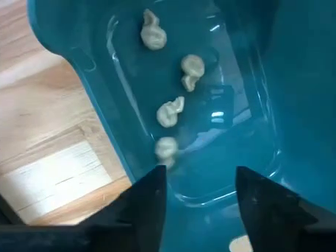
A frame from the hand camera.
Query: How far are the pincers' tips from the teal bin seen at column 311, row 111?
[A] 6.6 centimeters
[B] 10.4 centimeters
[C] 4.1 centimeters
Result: [A]
